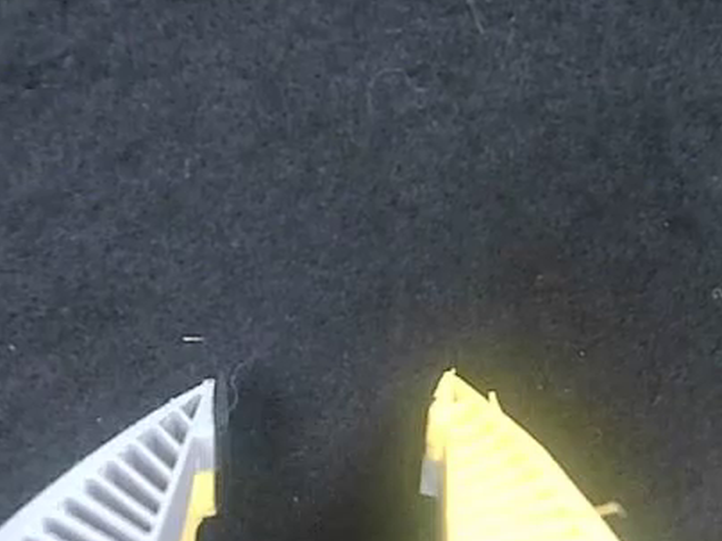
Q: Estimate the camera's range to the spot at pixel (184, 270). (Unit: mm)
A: 126 mm
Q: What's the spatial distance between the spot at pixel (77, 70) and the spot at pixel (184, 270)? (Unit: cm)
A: 3.4 cm
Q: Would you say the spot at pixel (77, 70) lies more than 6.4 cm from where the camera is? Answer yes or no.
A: Yes
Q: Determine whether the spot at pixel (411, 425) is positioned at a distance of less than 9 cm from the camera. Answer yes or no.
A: No
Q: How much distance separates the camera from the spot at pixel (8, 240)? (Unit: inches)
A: 4.7 in
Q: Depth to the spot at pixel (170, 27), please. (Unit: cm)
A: 12.2 cm
